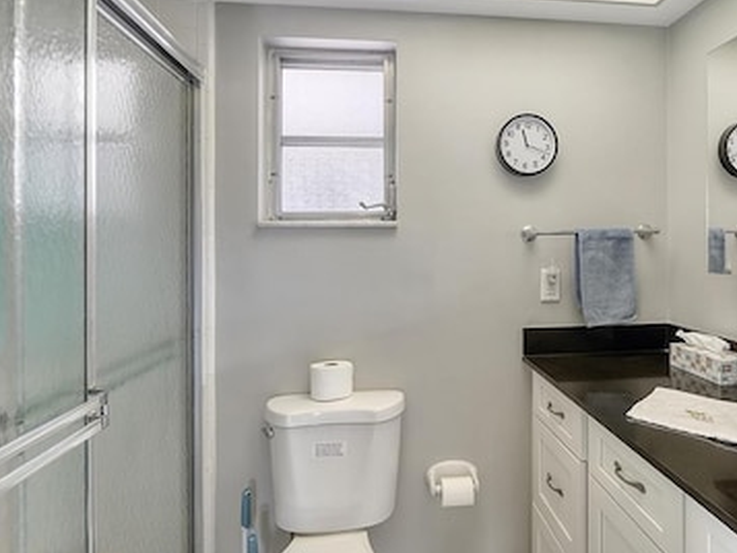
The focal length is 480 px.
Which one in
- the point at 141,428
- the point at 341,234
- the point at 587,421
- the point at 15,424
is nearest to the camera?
the point at 15,424

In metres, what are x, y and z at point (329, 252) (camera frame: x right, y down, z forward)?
(-0.12, -0.09, 1.84)

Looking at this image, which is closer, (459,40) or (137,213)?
(137,213)

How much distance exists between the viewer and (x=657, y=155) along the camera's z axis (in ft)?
5.78

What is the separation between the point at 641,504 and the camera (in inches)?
40.7

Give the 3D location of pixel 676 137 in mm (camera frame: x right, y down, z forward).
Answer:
(1228, -555, 1703)

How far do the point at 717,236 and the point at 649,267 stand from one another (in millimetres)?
359

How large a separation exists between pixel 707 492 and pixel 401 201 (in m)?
1.31

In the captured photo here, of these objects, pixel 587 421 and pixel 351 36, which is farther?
pixel 351 36

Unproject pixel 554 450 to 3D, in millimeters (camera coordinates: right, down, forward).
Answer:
(633, 582, 1558)

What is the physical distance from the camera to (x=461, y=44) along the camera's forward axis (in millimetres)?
1768

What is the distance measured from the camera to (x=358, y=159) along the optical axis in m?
1.91

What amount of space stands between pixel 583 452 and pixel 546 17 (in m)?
1.58

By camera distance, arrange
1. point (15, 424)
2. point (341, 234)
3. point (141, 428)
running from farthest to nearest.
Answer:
point (341, 234)
point (141, 428)
point (15, 424)

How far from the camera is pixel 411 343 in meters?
1.84

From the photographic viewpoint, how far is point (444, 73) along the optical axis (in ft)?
5.82

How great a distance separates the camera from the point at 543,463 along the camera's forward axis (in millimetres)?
1662

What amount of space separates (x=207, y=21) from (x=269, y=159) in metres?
0.52

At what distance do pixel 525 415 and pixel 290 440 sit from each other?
0.87 m

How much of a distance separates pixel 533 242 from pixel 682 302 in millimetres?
635

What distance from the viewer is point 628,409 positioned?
1211 millimetres

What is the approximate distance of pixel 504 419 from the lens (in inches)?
72.7

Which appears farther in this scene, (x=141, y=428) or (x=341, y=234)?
(x=341, y=234)
